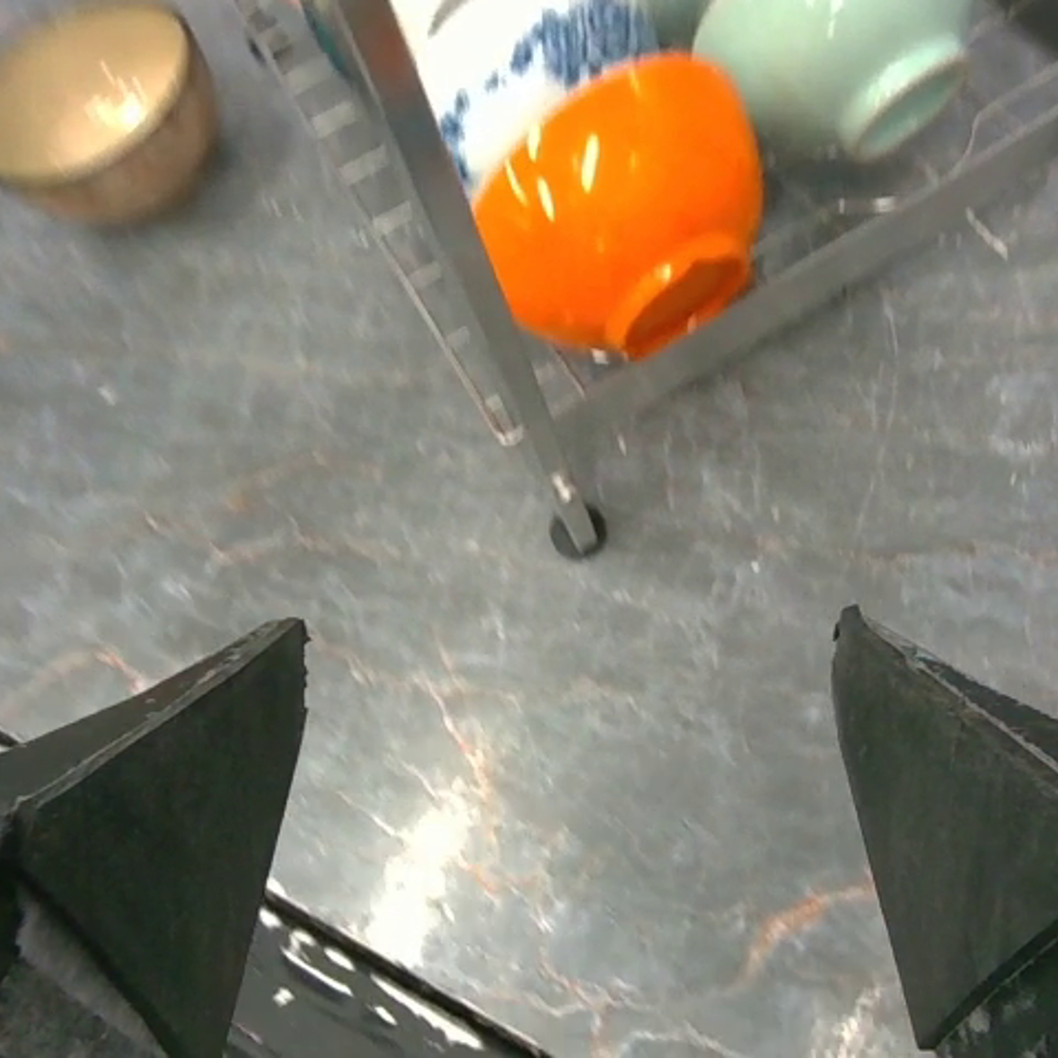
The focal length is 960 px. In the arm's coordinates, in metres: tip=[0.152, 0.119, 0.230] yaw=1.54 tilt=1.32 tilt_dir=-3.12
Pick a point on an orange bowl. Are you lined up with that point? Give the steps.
Orange bowl: at (618, 208)
Going straight down, the gripper lands at: (701, 822)
Offset right in the picture ≈ -0.004 m
Offset up in the picture ≈ 0.170 m
Picture right, in the arm's axes = (cos(yaw), sin(yaw)) = (cos(1.54), sin(1.54)) = (0.031, 1.000)
Picture up, in the arm's axes = (-sin(yaw), cos(yaw)) = (-1.000, 0.031)
Move = offset right * picture right + offset up * picture up = -0.004 * (0.031, 1.000) + 0.170 * (-1.000, 0.031) = (-0.170, 0.001) m
Goal = tip + move = (0.152, 0.119) + (-0.170, 0.001) = (-0.018, 0.120) m
Length of the move = sqrt((-0.170)^2 + 0.001^2) = 0.170 m
Lined up (within 0.02 m)? 0.170 >= 0.02, so no
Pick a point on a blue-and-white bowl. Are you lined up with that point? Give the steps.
Blue-and-white bowl: at (514, 54)
Going straight down, the gripper lands at: (701, 822)
Offset right in the picture ≈ -0.037 m
Offset up in the picture ≈ 0.236 m
Picture right, in the arm's axes = (cos(yaw), sin(yaw)) = (cos(1.54), sin(1.54)) = (0.031, 1.000)
Picture up, in the arm's axes = (-sin(yaw), cos(yaw)) = (-1.000, 0.031)
Move = offset right * picture right + offset up * picture up = -0.037 * (0.031, 1.000) + 0.236 * (-1.000, 0.031) = (-0.237, -0.030) m
Goal = tip + move = (0.152, 0.119) + (-0.237, -0.030) = (-0.085, 0.089) m
Length of the move = sqrt((-0.237)^2 + (-0.030)^2) = 0.239 m
Lined up (within 0.02 m)? 0.239 >= 0.02, so no
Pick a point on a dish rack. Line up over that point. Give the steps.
Dish rack: at (538, 397)
Going straight down, the gripper lands at: (701, 822)
Offset right in the picture ≈ -0.031 m
Offset up in the picture ≈ 0.108 m
Picture right, in the arm's axes = (cos(yaw), sin(yaw)) = (cos(1.54), sin(1.54)) = (0.031, 1.000)
Picture up, in the arm's axes = (-sin(yaw), cos(yaw)) = (-1.000, 0.031)
Move = offset right * picture right + offset up * picture up = -0.031 * (0.031, 1.000) + 0.108 * (-1.000, 0.031) = (-0.109, -0.028) m
Goal = tip + move = (0.152, 0.119) + (-0.109, -0.028) = (0.043, 0.091) m
Length of the move = sqrt((-0.109)^2 + (-0.028)^2) = 0.113 m
Lined up before the move (within 0.02 m)? 0.113 >= 0.02, so no
